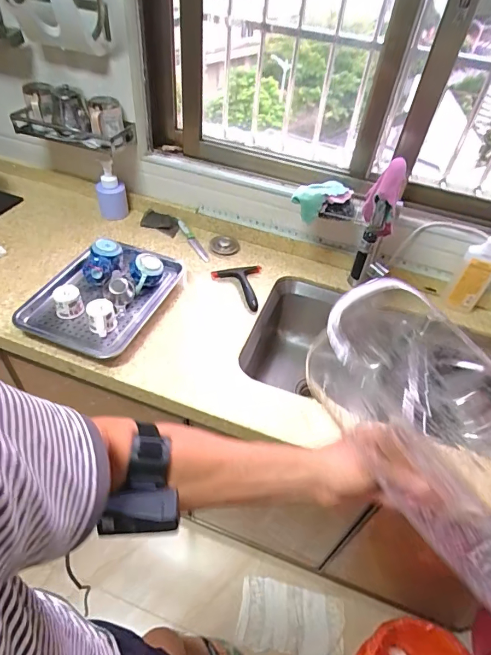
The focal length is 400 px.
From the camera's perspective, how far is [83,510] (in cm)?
28.6

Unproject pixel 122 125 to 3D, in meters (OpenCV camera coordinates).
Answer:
(-0.339, -0.556, 1.111)

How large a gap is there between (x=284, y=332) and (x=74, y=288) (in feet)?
1.949

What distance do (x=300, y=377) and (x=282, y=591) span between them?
66.5cm

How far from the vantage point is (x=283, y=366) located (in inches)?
46.67

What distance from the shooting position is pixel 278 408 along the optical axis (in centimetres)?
84.4

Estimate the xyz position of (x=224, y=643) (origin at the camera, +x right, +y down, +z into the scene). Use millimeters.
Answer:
(-58, 874, 1118)

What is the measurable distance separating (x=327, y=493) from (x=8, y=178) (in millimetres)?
1466

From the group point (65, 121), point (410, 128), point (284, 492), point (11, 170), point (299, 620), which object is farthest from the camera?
point (11, 170)

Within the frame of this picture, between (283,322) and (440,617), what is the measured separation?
3.034 feet

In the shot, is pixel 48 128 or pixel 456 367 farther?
pixel 48 128

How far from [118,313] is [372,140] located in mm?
746

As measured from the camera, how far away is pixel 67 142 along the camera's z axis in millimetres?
1117

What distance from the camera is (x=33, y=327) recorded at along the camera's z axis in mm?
856

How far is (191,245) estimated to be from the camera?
45.78 inches

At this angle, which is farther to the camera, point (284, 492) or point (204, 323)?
point (204, 323)

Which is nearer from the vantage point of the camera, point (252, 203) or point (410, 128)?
point (410, 128)

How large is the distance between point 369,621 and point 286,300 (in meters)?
1.005

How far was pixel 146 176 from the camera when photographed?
3.928ft

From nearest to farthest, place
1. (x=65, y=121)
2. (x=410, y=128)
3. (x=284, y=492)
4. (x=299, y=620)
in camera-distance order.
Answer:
1. (x=284, y=492)
2. (x=410, y=128)
3. (x=65, y=121)
4. (x=299, y=620)

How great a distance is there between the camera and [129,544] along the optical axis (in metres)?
1.275

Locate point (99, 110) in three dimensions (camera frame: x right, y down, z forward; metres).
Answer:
(-0.379, -0.562, 1.046)

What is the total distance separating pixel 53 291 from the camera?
0.897m
